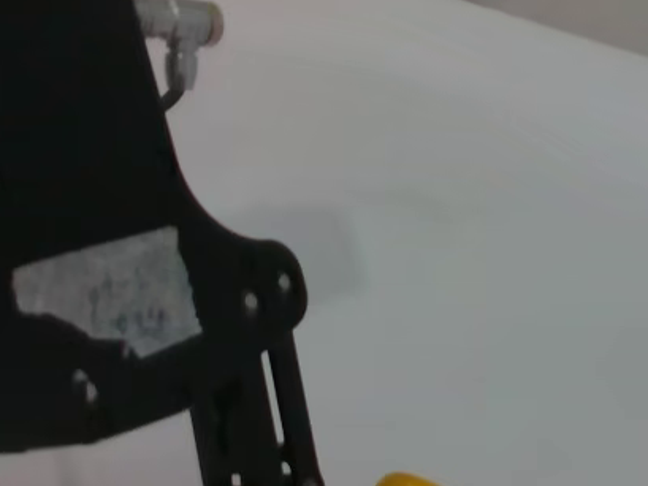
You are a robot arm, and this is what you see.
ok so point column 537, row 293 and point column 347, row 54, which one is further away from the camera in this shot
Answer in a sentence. Depth comparison of point column 537, row 293 and point column 347, row 54: the farther is point column 347, row 54.
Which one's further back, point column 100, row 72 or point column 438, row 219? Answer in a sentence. Of point column 100, row 72 and point column 438, row 219, the more remote from the camera is point column 438, row 219.
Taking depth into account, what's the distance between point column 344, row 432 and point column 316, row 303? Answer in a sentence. The estimated distance from point column 316, row 303 to point column 344, row 432 is 62 millimetres.
